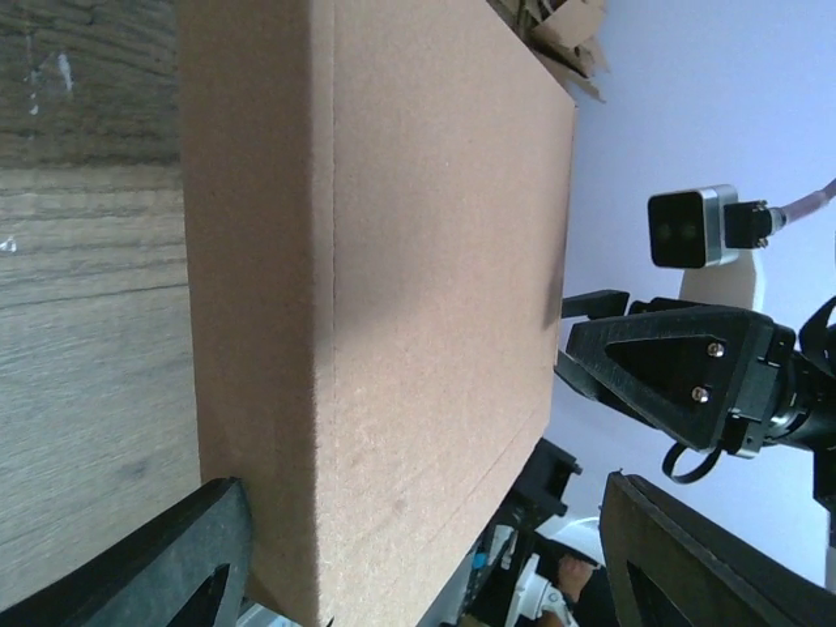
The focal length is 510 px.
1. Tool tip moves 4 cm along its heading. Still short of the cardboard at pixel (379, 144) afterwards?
Nope
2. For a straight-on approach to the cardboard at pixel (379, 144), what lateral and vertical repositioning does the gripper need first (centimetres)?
left by 0.9 / up by 6.1
